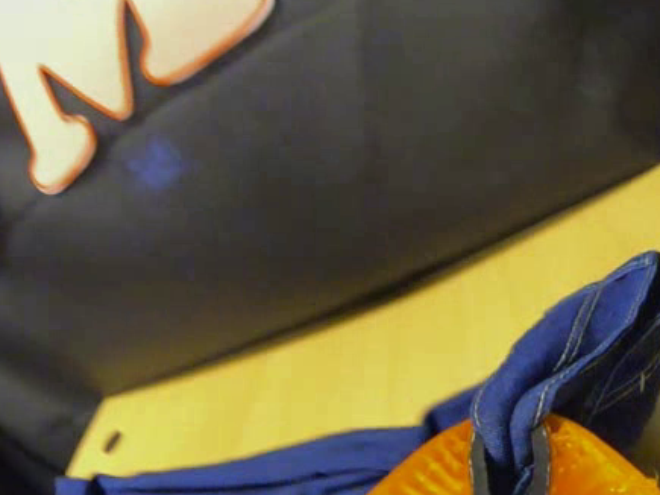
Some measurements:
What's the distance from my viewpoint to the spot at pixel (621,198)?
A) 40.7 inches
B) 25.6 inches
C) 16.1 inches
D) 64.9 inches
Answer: C
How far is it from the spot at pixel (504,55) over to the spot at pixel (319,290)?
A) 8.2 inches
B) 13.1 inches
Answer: B
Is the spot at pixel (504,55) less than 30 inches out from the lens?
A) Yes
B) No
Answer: A
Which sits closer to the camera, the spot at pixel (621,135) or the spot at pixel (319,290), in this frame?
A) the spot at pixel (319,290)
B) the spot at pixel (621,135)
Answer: B
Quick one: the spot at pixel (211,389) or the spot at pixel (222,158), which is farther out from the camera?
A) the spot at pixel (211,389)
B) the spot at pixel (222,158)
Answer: A
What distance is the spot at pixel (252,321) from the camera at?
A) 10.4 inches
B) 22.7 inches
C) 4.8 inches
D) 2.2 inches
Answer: B
